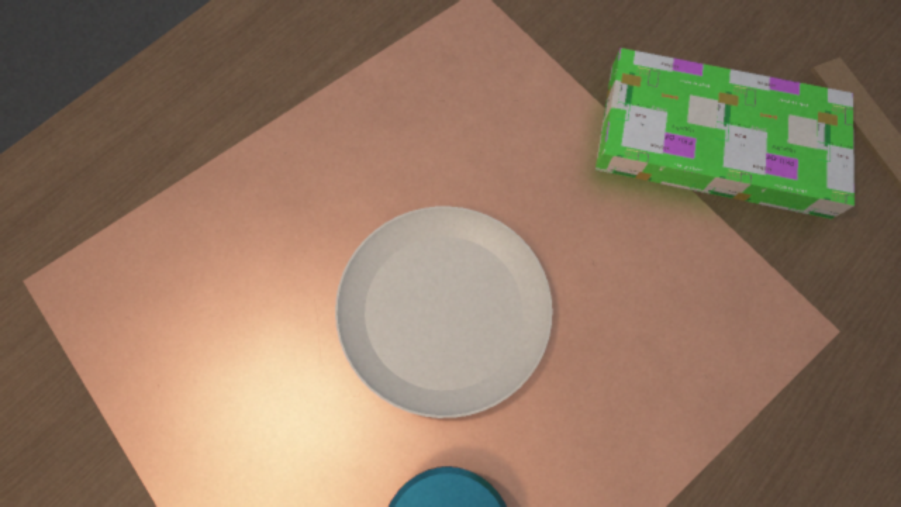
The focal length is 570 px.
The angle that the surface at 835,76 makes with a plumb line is 90°.
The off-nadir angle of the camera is 20°.
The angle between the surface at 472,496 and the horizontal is 0°.
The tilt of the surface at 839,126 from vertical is 90°.
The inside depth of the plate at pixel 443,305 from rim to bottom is 1.4cm.
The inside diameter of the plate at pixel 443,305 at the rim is 15.8cm.
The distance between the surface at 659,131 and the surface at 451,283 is 21.0cm.
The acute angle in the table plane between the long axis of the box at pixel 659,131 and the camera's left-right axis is 13°.
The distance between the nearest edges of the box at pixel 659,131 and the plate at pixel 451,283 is 9.6cm.
